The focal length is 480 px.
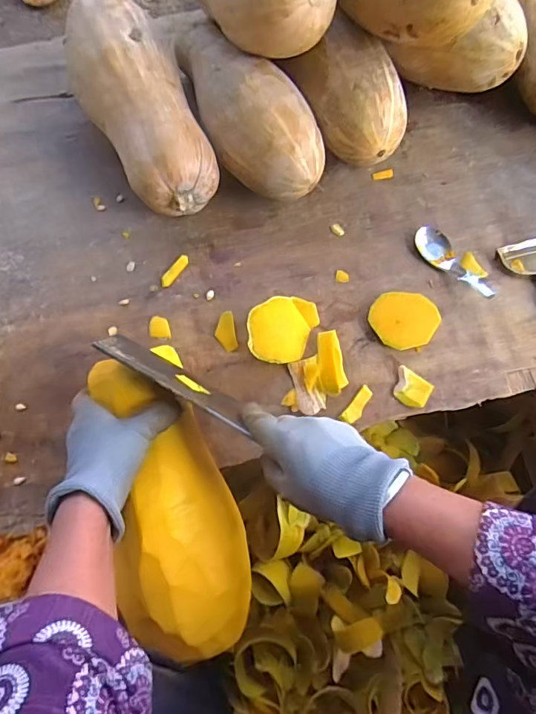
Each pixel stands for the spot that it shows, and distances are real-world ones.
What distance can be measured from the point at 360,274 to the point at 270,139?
18.7 cm

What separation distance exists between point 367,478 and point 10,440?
406mm

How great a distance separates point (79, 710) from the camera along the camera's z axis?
25.9cm

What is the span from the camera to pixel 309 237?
0.60 metres

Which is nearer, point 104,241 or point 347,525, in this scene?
point 347,525

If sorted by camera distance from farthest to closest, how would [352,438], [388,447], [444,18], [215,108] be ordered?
[388,447]
[215,108]
[444,18]
[352,438]

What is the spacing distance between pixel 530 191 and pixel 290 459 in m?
0.51

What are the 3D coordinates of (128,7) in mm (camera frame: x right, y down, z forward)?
(-172, -430, 584)

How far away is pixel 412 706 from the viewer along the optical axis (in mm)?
628

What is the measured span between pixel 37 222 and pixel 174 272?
0.674 feet

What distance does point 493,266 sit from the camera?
576 millimetres

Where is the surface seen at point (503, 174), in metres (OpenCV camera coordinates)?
(0.313, -0.242, 0.632)

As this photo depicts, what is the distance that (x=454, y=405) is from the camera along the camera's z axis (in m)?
0.52

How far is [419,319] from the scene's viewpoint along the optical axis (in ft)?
1.74

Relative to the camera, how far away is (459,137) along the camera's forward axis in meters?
0.66

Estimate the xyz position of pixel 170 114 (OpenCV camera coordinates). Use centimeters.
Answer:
(-11.3, -28.1, 55.2)

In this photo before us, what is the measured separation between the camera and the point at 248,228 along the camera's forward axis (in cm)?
61.1

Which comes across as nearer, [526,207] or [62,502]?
[62,502]

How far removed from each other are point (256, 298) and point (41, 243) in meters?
0.29

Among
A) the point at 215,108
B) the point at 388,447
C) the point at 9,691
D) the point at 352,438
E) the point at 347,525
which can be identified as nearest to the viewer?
the point at 9,691

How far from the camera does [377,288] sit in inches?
22.46

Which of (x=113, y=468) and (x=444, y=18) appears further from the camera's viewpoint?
(x=444, y=18)

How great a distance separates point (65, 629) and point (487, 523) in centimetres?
26.8
